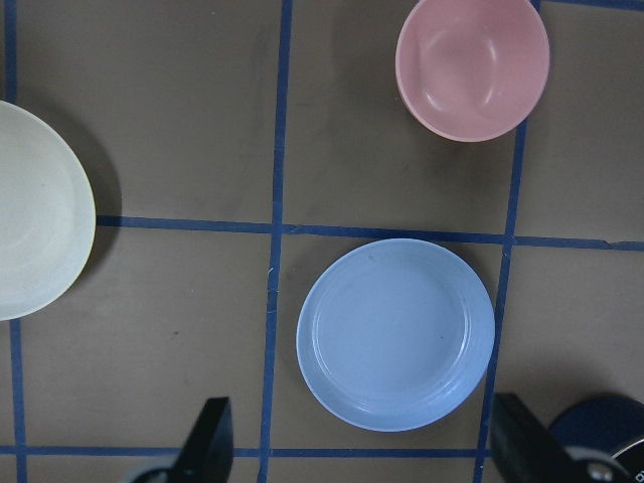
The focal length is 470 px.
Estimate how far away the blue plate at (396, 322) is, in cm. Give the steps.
Actual span: about 19.8 cm
Opposite edges: (297, 335), (493, 335)
Span in pixels = 493 - 297 = 196 px
Distance from the camera = focal length * actual span / span in pixels = 470 * 19.8 / 196 = 47.5 cm
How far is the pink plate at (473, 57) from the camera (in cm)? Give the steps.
Actual span: about 13.3 cm
Opposite edges: (396, 70), (547, 70)
Span in pixels = 547 - 396 = 151 px
Distance from the camera = focal length * actual span / span in pixels = 470 * 13.3 / 151 = 41.4 cm
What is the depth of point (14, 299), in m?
0.439
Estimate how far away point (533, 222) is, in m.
0.484
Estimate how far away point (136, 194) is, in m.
0.446
